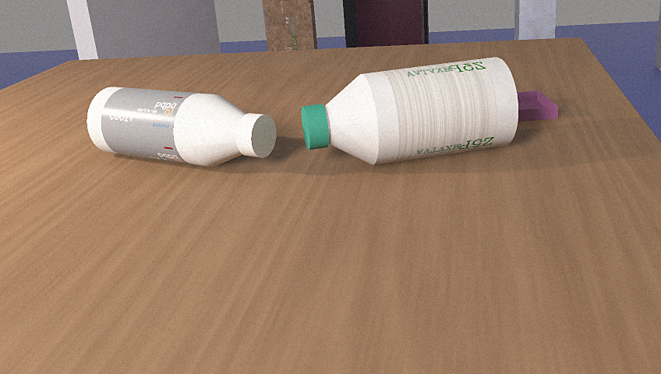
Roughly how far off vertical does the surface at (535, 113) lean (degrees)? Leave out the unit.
0
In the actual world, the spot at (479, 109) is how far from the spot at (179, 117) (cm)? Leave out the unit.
21
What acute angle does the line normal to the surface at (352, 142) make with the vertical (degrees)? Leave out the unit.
70
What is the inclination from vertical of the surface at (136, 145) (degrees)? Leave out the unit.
19
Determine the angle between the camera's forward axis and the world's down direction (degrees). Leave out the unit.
68
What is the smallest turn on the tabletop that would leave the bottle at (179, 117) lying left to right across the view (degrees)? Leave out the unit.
30
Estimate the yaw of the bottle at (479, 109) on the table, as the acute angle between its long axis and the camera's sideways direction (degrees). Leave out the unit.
12
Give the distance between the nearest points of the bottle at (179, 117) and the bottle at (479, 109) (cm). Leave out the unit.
2
